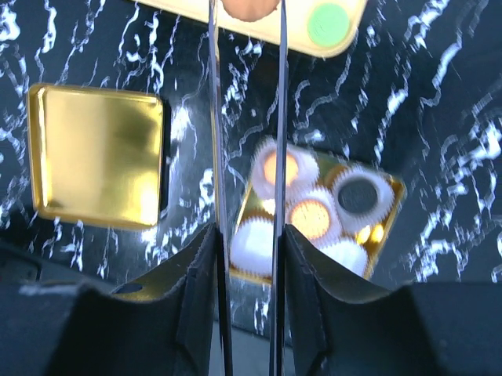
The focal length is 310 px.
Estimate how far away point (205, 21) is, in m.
0.354
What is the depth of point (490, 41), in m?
0.341
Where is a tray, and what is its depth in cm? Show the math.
Location: (95, 139)
Edge pixels: (88, 223), (97, 88)
Span in the image = √((97 − 88)² + (223 − 88)²) = 135 px
Actual span ≈ 18.2 cm
Distance = focal length × actual span ÷ span in the image = 310 × 18.2 ÷ 135 = 41.8 cm
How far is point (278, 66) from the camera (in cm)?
36.3
